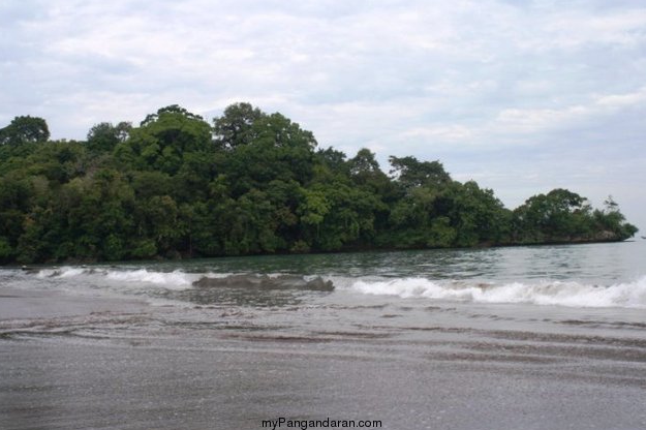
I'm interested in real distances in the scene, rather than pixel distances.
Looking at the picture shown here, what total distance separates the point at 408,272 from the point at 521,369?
2394cm

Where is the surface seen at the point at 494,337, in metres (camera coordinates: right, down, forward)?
(3.29, 2.35, 11.66)

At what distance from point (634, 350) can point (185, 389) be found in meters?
7.06

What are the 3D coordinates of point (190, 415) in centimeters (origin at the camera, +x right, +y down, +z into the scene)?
(-156, 237, 717)

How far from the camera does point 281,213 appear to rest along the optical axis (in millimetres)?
71742

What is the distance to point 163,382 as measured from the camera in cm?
877

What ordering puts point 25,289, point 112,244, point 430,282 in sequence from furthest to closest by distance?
point 112,244 → point 25,289 → point 430,282

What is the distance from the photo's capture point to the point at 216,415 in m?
7.16

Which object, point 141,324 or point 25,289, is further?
point 25,289

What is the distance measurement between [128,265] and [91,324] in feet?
127

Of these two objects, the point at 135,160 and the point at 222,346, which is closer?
the point at 222,346

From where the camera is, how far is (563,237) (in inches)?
3055

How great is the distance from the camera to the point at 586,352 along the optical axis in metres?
9.86

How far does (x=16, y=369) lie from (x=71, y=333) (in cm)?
405

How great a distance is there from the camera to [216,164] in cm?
7443

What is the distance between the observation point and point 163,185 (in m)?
70.8

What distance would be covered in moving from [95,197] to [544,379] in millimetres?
61940

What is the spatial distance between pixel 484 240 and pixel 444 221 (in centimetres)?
600

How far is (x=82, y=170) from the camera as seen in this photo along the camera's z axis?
76.5 metres

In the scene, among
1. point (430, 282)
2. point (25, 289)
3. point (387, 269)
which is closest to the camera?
point (430, 282)

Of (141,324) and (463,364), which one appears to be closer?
(463,364)

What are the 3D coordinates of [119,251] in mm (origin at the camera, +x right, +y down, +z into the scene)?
(-21603, 3894, 64391)

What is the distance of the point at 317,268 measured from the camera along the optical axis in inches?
1589
